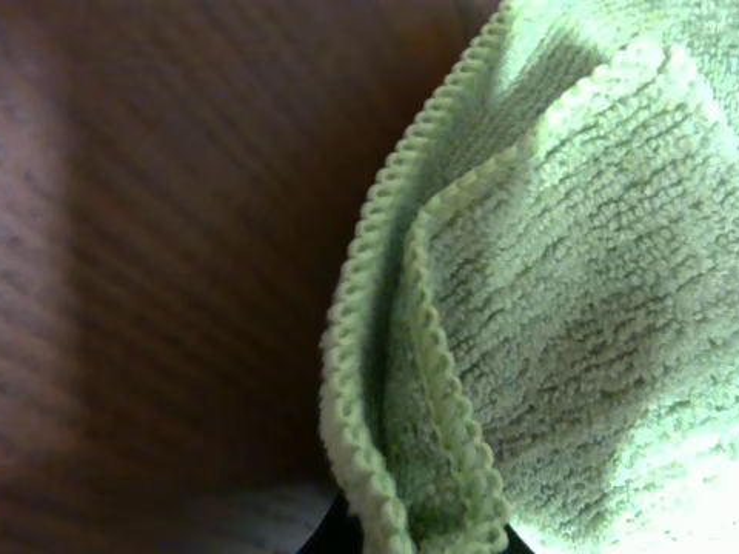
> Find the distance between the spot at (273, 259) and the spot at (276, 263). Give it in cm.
0.1 cm.
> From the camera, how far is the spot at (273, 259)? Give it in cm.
7.9 cm.
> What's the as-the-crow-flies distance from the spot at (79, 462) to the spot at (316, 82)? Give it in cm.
6.3 cm.
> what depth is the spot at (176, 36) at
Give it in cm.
6.5 cm.
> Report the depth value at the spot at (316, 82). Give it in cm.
7.7 cm.
